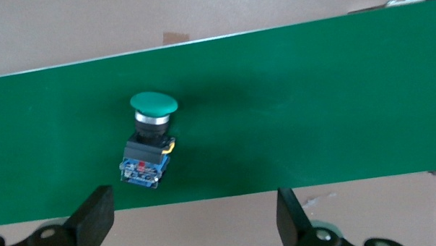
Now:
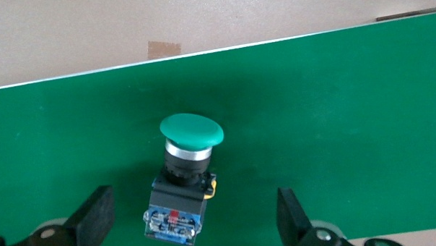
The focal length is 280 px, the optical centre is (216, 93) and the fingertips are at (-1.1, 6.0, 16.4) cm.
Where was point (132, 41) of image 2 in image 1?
[150, 32]
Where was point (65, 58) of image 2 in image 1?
[96, 45]
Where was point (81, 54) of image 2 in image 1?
[109, 43]
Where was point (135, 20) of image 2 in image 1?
[152, 15]
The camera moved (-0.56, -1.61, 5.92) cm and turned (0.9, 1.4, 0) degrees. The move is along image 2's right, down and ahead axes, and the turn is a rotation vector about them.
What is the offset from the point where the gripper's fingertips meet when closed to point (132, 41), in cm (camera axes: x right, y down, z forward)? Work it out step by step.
In image 1: (150, 32)
Lens distortion: small
Without the rotation = (150, 32) rotated by (-0.9, -1.4, 0) degrees = (143, 36)
Parallax in x = 143 - 132 = 11 px
Pixels from centre = 143 - 216 = -73 px
Depth = (focal length * move right - pixels from centre * move ahead) / parallax = (280 * (-0.56) - (-73) * 5.92) / 11 = (-156.8 - (-432.16)) / 11 = 275.36 / 11 = 25.0 cm
Right of the camera = (x - centre x) * depth / focal length = (132 - 216) * 25.0 / 280 = -7.5 cm
Down from the camera = (y - centre y) * depth / focal length = (41 - 93) * 25.0 / 280 = -4.6 cm
Offset = (right, down, depth) - fingertips = (-7.5, -4.6, 25.0) - (-1.1, 6.0, 16.4) = (-6.4, -10.6, 8.6) cm
Between the fingers? no
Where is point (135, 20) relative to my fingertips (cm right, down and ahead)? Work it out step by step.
In image 1: (152, 15)
Lens distortion: small, but the shift is too small to rely on once the turn is undone
Estimated depth: about 24.3 cm
Right of the camera = (x - centre x) * depth / focal length = (135 - 216) * 24.3 / 280 = -7.0 cm
Down from the camera = (y - centre y) * depth / focal length = (20 - 93) * 24.3 / 280 = -6.3 cm
Offset = (right, down, depth) - fingertips = (-7.0, -6.3, 24.3) - (-1.1, 6.0, 16.4) = (-5.9, -12.3, 7.9) cm
Between the fingers? no
